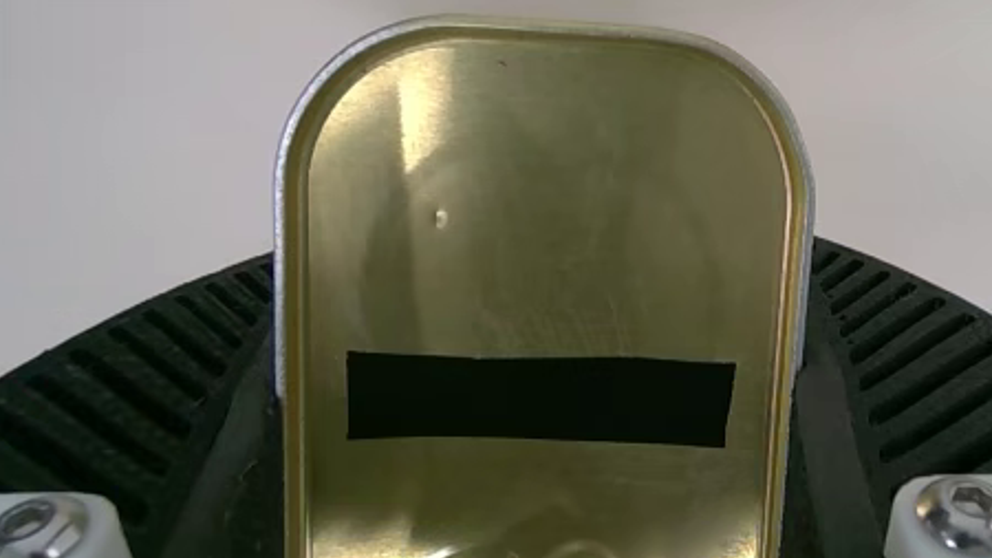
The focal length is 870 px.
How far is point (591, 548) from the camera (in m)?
0.10
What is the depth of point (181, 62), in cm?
20.9
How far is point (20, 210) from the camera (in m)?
0.20
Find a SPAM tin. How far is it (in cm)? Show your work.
Pixel: (550, 206)
Edge pixels: (276, 374), (794, 374)
Apparent span = 794 - 276 = 518 px
Actual span ≈ 5.5 cm
Distance = focal length × actual span / apparent span = 870 × 5.5 / 518 = 9.2 cm
